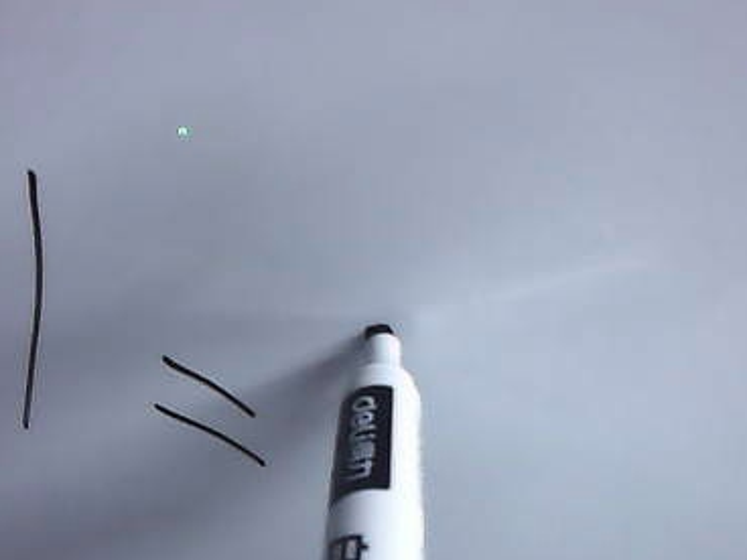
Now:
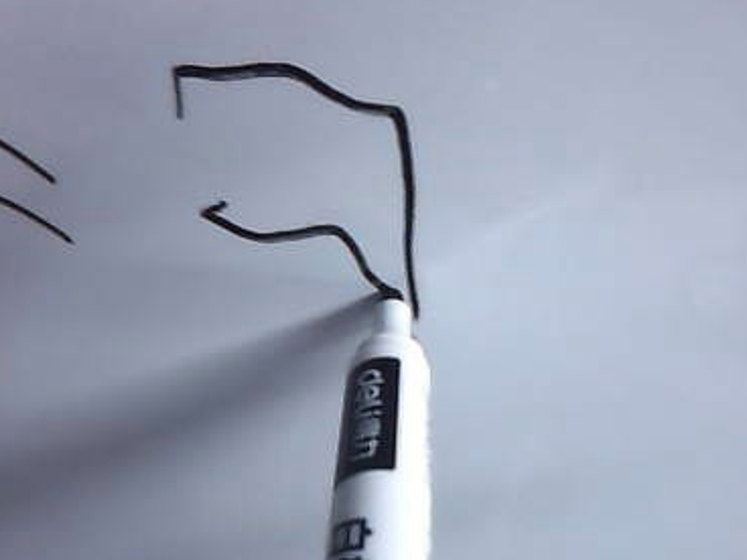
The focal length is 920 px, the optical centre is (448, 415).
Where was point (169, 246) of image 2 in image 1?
hidden
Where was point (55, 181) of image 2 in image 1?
[256, 414]
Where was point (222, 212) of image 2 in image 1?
hidden
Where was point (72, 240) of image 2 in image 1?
[266, 462]
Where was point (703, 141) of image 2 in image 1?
out of view
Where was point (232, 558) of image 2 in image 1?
out of view
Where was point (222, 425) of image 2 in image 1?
out of view
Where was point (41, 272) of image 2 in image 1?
[236, 488]
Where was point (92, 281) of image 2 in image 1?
[281, 496]
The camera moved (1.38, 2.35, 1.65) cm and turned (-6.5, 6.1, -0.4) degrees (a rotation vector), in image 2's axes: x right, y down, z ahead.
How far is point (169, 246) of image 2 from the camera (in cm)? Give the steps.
Same point in image 1: hidden, so can't triangulate
Depth ≈ 19.2 cm
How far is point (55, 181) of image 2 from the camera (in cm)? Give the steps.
Same point in image 1: (256, 414)
Lens distortion: small
Without the rotation = (256, 414) rotated by (6.5, -6.1, 0.4) degrees = (150, 306)
Parallax in y = 306 - 181 = 125 px
Pixels from centre = 306 - 415 = -109 px
Depth = (focal length · move down - pixels from centre · move ahead) / parallax = (920 · 2.35 - (-109) · 1.65) / 125 = (2162 - (-179.85)) / 125 = 2341.85 / 125 = 18.7 cm
